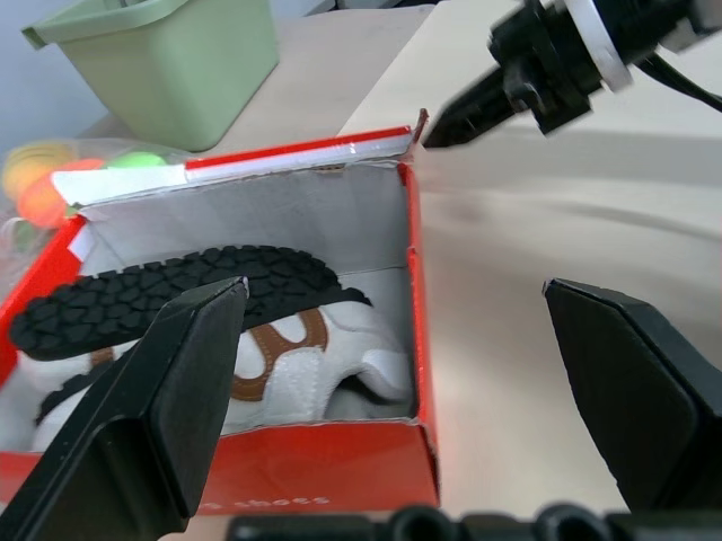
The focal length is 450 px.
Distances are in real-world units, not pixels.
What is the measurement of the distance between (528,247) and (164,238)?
0.228 meters

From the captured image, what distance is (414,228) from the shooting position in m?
0.206

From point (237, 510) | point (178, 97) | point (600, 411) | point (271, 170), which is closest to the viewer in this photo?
point (600, 411)

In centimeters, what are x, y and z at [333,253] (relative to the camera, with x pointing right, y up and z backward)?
(-1.7, 1.2, -28.2)

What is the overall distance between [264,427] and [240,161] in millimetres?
168

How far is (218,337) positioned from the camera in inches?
3.31

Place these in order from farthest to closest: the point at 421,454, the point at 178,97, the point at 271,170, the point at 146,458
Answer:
1. the point at 178,97
2. the point at 271,170
3. the point at 421,454
4. the point at 146,458

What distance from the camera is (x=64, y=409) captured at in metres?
0.188

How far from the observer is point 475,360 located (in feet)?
0.760

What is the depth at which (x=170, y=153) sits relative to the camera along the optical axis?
1.594 feet

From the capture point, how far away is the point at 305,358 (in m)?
0.189

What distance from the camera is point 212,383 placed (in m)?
0.080

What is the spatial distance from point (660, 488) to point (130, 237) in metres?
0.289

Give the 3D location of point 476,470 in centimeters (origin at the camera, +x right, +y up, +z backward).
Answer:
(5.0, -8.7, -19.2)

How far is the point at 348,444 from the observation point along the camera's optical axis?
0.133 metres

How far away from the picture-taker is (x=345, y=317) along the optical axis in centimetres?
21.1

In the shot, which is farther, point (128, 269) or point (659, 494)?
point (128, 269)

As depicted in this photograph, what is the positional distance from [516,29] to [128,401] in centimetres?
23.5

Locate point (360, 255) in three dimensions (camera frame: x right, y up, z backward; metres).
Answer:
(0.000, 0.010, -0.282)

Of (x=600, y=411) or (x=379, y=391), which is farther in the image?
(x=379, y=391)

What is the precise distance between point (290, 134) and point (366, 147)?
9.95 inches

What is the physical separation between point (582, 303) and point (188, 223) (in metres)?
0.238

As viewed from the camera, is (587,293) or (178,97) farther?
(178,97)
